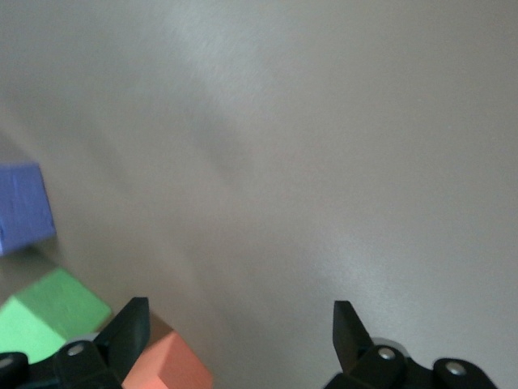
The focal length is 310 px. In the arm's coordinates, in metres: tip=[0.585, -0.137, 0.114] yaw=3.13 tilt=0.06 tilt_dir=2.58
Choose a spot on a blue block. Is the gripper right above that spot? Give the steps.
Blue block: pixel (26, 216)
Going straight down, the gripper lands at: (243, 251)
Offset right in the picture ≈ -0.169 m
Offset up in the picture ≈ 0.042 m
Picture right, in the arm's axes = (cos(yaw), sin(yaw)) = (cos(3.13), sin(3.13)) = (-1.000, 0.012)
Picture up, in the arm's axes = (-sin(yaw), cos(yaw)) = (-0.012, -1.000)
Move = offset right * picture right + offset up * picture up = -0.169 * (-1.000, 0.012) + 0.042 * (-0.012, -1.000) = (0.168, -0.044) m
Target = tip + move = (0.585, -0.137) + (0.168, -0.044) = (0.753, -0.181) m
Distance to move = sqrt(0.168^2 + (-0.044)^2) = 0.174 m
Lined up (within 0.02 m)? 0.174 >= 0.02, so no
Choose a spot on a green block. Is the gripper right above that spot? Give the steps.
Green block: pixel (57, 309)
Going straight down, the gripper lands at: (243, 251)
Offset right in the picture ≈ -0.146 m
Offset up in the picture ≈ -0.031 m
Picture right, in the arm's axes = (cos(yaw), sin(yaw)) = (cos(3.13), sin(3.13)) = (-1.000, 0.012)
Picture up, in the arm's axes = (-sin(yaw), cos(yaw)) = (-0.012, -1.000)
Move = offset right * picture right + offset up * picture up = -0.146 * (-1.000, 0.012) + (-0.031) * (-0.012, -1.000) = (0.146, 0.029) m
Target = tip + move = (0.585, -0.137) + (0.146, 0.029) = (0.731, -0.108) m
Distance to move = sqrt(0.146^2 + 0.029^2) = 0.149 m
Lined up (within 0.02 m)? 0.149 >= 0.02, so no
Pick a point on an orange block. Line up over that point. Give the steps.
Orange block: pixel (167, 365)
Going straight down, the gripper lands at: (243, 251)
Offset right in the picture ≈ -0.063 m
Offset up in the picture ≈ -0.081 m
Picture right, in the arm's axes = (cos(yaw), sin(yaw)) = (cos(3.13), sin(3.13)) = (-1.000, 0.012)
Picture up, in the arm's axes = (-sin(yaw), cos(yaw)) = (-0.012, -1.000)
Move = offset right * picture right + offset up * picture up = -0.063 * (-1.000, 0.012) + (-0.081) * (-0.012, -1.000) = (0.064, 0.080) m
Target = tip + move = (0.585, -0.137) + (0.064, 0.080) = (0.649, -0.057) m
Distance to move = sqrt(0.064^2 + 0.080^2) = 0.102 m
Lined up to begin with (within 0.02 m)? 0.102 >= 0.02, so no
